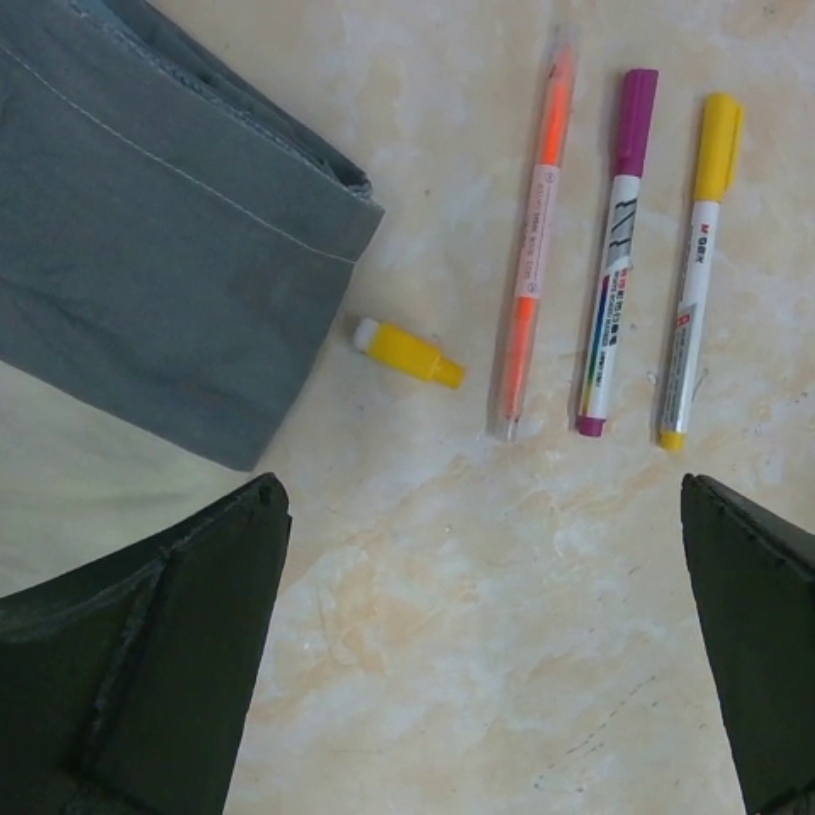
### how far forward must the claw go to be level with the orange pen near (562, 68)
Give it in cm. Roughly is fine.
17

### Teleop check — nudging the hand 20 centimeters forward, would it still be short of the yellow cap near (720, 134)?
nope

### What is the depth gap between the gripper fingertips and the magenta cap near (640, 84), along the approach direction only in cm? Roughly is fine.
17

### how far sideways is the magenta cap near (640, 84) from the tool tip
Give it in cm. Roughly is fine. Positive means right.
+6

